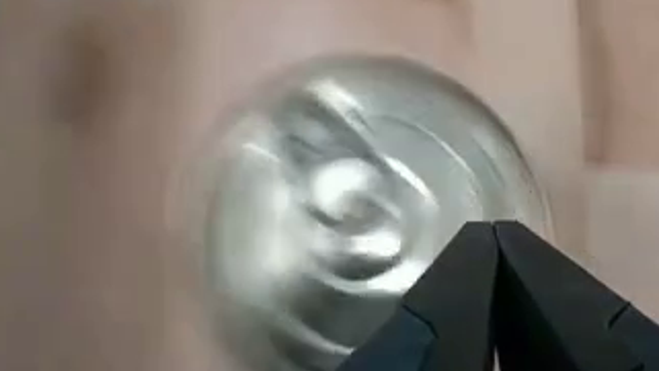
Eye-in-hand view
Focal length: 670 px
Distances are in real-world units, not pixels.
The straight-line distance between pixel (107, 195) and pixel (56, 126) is 2.5 cm.
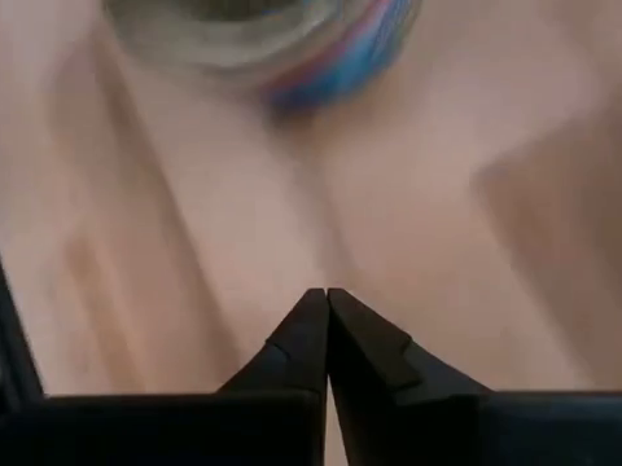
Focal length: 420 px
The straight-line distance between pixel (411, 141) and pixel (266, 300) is 6.7 cm.
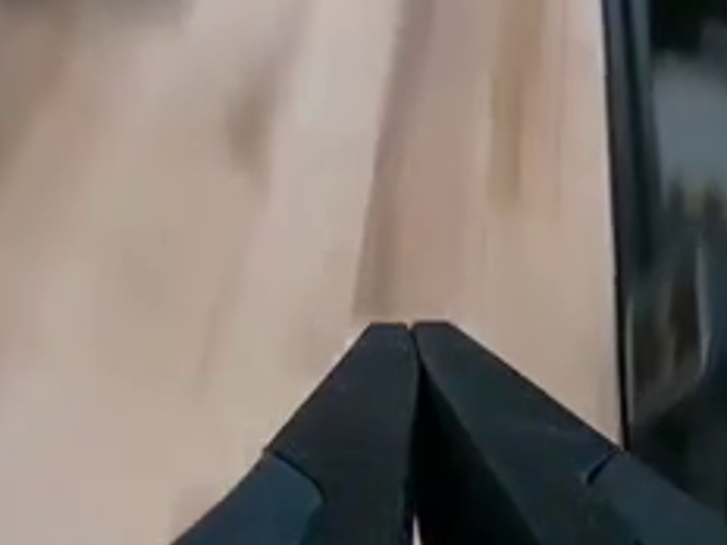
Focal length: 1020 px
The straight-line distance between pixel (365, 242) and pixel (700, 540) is 29.6 cm.
